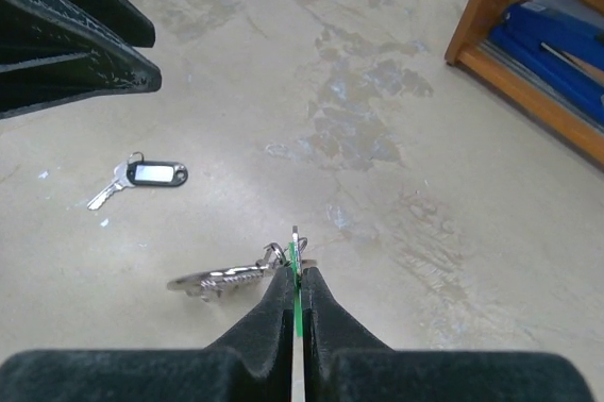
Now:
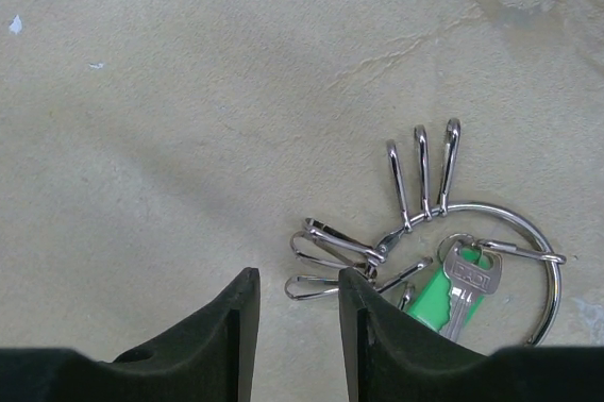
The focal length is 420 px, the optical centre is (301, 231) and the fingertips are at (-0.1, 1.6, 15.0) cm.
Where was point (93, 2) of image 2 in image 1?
[149, 216]
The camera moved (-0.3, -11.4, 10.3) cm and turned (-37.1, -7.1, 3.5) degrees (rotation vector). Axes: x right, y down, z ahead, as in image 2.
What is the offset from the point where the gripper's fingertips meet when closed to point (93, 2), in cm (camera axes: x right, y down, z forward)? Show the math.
In image 1: (149, 216)
Lens distortion: small
Corrected for the turn = (149, 216) rotated by (37.1, 7.1, -3.5) degrees = (164, -91)
Parallax in y = -91 − 2 = -93 px
Pixels from centre = -91 − 231 = -322 px
Depth = (focal length × move down − pixels from centre × move ahead) ÷ parallax = (420 × (-11.4) − (-322) × 10.3) ÷ (-93) = (-4788 − (-3316.6)) ÷ (-93) = -1471.4 ÷ (-93) = 15.8 cm
Right of the camera ≈ -8.0 cm
Down from the camera ≈ -8.7 cm
Offset = (right, down, depth) − fingertips = (-8.0, -8.7, 15.8) − (-0.1, 1.6, 15.0) = (-7.9, -10.3, 0.8) cm
Between the fingers? no
